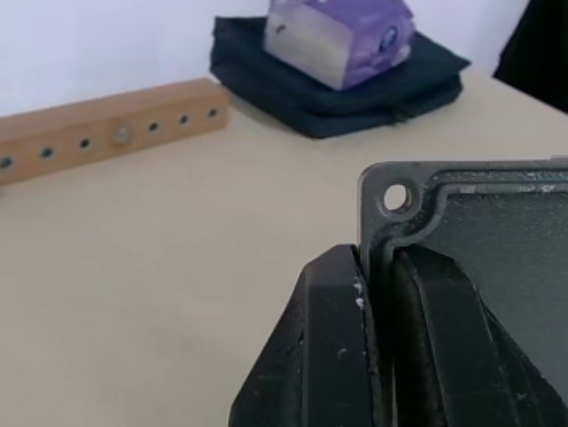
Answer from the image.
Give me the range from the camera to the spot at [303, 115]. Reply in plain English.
The spot at [303, 115] sits 21.0 in from the camera.
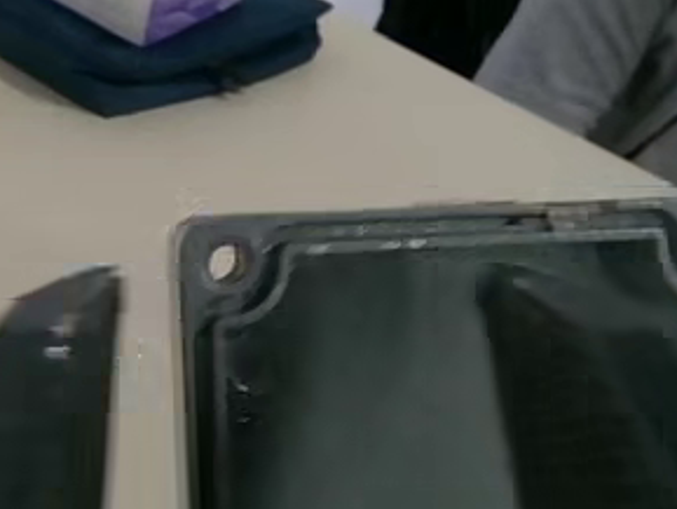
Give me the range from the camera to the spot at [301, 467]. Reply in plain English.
The spot at [301, 467] sits 4.2 in from the camera.
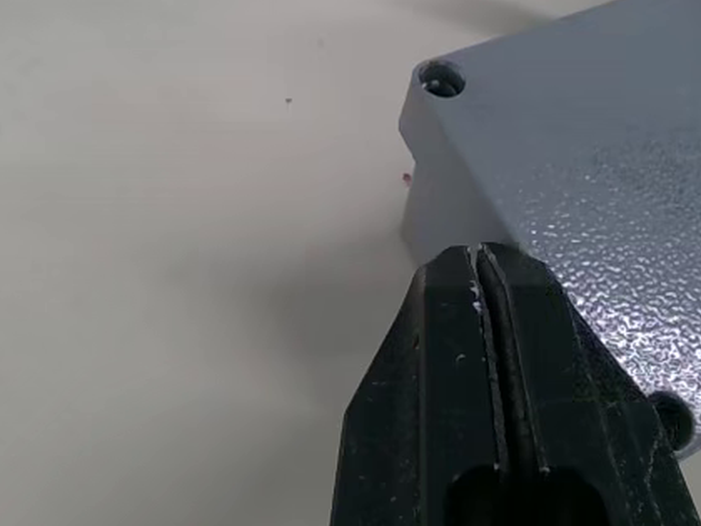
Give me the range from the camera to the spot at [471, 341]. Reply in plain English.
The spot at [471, 341] sits 2.8 in from the camera.
